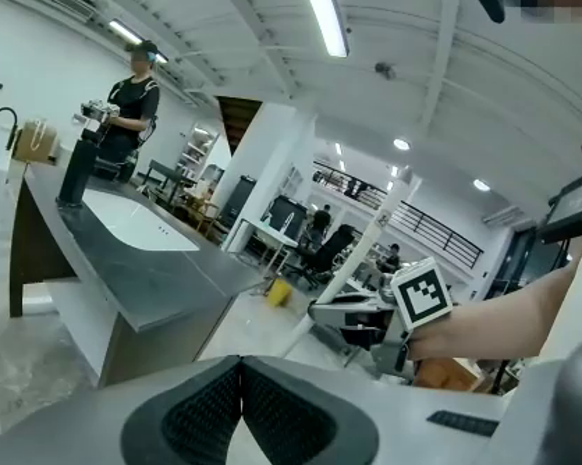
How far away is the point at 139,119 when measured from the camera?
46.26 inches

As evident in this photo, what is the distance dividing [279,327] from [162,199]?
2699 mm

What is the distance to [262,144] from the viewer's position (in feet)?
11.022

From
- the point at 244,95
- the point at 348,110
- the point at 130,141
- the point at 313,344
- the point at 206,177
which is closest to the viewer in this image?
the point at 130,141

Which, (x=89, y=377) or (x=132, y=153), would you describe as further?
(x=132, y=153)

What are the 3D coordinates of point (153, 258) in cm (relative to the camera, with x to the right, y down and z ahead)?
(-26.7, 4.8, 35.4)

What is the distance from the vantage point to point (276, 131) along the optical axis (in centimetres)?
337.5

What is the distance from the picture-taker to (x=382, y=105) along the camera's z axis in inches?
97.72

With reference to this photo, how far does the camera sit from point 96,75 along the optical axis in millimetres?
2334

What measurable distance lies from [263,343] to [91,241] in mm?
1635

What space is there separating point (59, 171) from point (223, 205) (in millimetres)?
2882

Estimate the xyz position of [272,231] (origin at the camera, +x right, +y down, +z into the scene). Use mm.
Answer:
(-221, -10, 2534)

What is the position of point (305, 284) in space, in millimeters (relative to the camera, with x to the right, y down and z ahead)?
(231, 766, 3106)

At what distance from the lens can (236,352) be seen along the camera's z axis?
1289 millimetres

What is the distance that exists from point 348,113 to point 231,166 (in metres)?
1.916

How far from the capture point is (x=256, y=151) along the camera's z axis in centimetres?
335.3

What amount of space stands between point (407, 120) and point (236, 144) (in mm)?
3476

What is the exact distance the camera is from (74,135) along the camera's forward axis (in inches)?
96.09

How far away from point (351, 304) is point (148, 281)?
0.315 metres

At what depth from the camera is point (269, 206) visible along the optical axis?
3075 millimetres

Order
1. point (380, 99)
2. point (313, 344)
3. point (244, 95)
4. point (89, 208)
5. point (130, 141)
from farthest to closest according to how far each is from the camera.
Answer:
point (244, 95)
point (380, 99)
point (313, 344)
point (130, 141)
point (89, 208)

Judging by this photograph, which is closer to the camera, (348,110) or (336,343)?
(336,343)

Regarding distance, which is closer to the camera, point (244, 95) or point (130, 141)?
point (130, 141)
